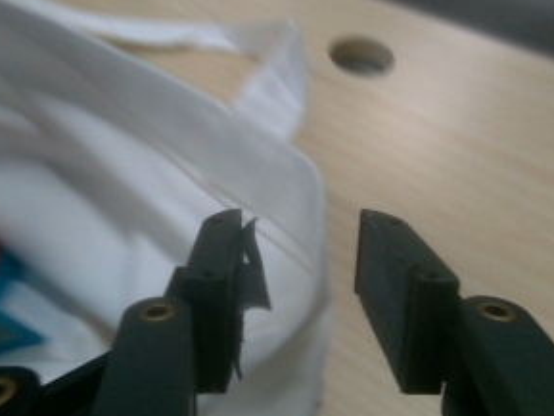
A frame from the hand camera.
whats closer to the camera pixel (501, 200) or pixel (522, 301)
Pixel (522, 301).

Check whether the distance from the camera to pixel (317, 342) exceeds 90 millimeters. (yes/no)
Yes.

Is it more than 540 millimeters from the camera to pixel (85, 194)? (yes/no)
No.

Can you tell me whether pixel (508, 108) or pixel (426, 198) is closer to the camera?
Pixel (426, 198).

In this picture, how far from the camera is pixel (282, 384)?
178 millimeters.

